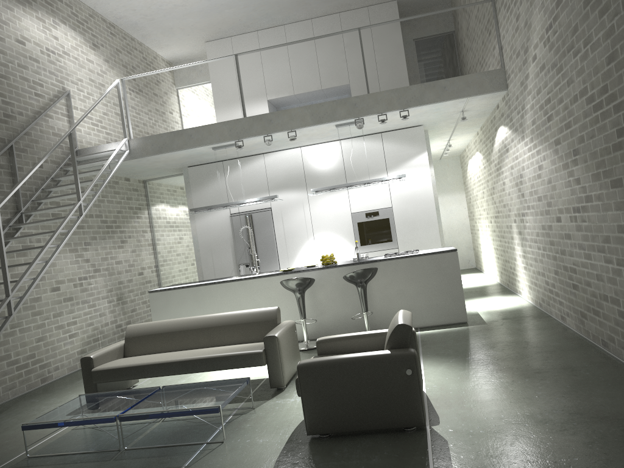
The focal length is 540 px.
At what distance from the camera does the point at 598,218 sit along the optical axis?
4.56 meters

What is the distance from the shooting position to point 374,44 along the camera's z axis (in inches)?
441

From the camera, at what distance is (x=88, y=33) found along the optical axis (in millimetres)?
9376

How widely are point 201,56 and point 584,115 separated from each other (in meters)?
10.00

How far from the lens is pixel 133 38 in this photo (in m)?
11.0

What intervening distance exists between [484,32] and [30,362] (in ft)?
26.3

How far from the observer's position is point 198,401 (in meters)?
4.20

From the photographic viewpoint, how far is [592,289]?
5.00 meters

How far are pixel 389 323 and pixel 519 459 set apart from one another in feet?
13.9

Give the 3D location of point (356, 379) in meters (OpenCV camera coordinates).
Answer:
(0.30, 0.99, 3.67)

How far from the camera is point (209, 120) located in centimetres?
1278

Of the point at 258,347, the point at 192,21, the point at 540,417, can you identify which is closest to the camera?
the point at 540,417

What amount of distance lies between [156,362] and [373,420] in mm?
2524

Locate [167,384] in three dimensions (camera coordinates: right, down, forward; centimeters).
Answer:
(-162, 169, 608)

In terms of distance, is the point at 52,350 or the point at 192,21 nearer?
the point at 52,350

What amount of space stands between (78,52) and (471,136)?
7569 mm

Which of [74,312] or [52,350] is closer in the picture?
[52,350]

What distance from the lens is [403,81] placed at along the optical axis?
11107 mm

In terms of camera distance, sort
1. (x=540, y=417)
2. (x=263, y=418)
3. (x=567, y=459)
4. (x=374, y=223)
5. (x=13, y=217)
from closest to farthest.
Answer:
(x=567, y=459), (x=540, y=417), (x=263, y=418), (x=13, y=217), (x=374, y=223)

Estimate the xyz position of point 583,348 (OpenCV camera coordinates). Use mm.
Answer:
(2545, 1071, 5066)

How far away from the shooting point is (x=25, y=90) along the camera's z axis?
296 inches

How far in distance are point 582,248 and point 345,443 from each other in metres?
3.05

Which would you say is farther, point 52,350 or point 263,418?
point 52,350
